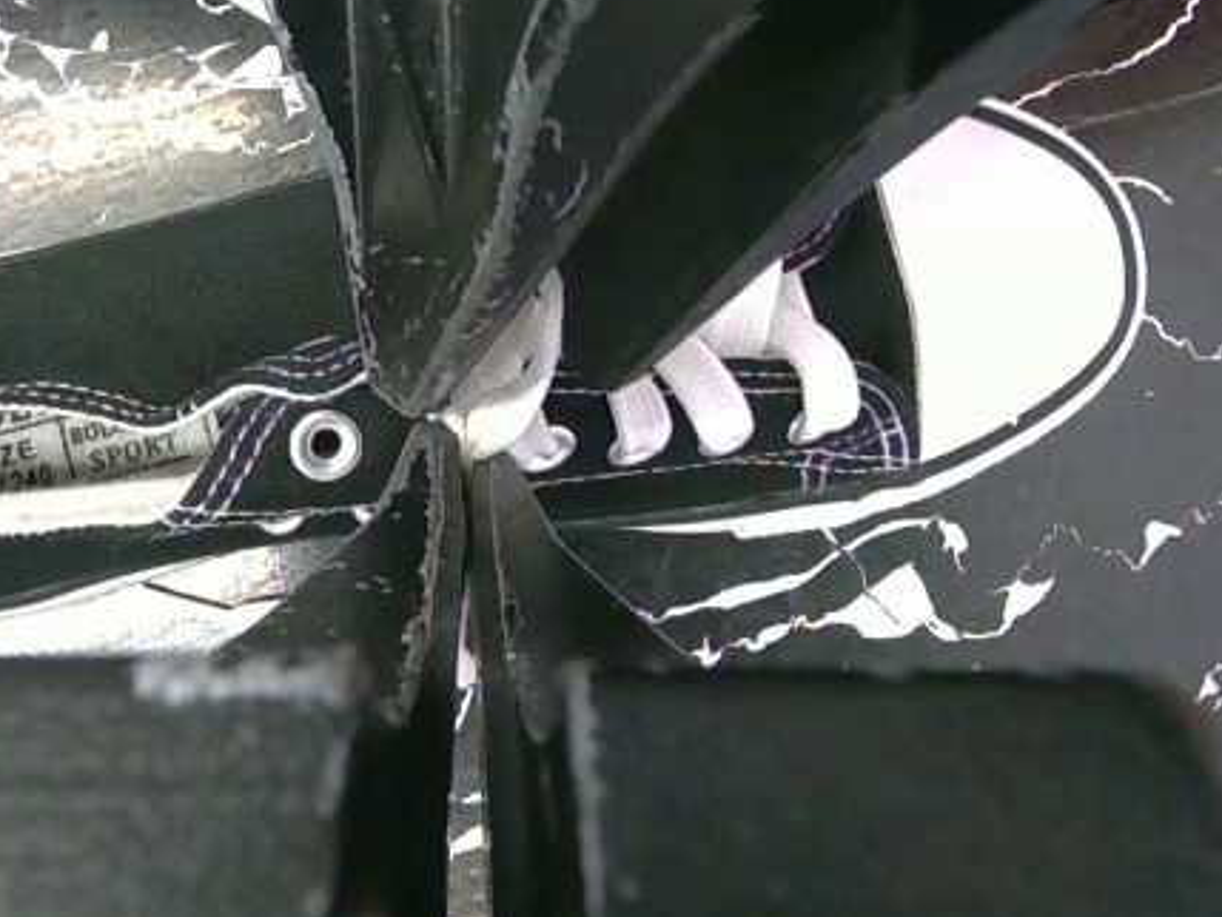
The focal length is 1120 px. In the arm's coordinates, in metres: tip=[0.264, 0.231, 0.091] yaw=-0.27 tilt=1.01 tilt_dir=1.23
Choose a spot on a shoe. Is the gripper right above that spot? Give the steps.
Shoe: at (961, 317)
Where the gripper would land: (468, 476)
Error right in the image ≈ 0.090 m
Error up in the image ≈ 0.028 m
Image right, in the arm's axes = (cos(yaw), sin(yaw)) = (cos(-0.27), sin(-0.27)) = (0.964, -0.267)
Image up, in the arm's axes = (-sin(yaw), cos(yaw)) = (0.267, 0.964)
Move = error right × image right + error up × image up = 0.090 × (0.964, -0.267) + 0.028 × (0.267, 0.964) = (0.094, 0.003) m
Goal = tip + move = (0.264, 0.231) + (0.094, 0.003) = (0.358, 0.234) m
Length of the move = √(0.094² + 0.003²) = 0.094 m
Lined up (within 0.02 m)? 0.094 ≥ 0.02, so no
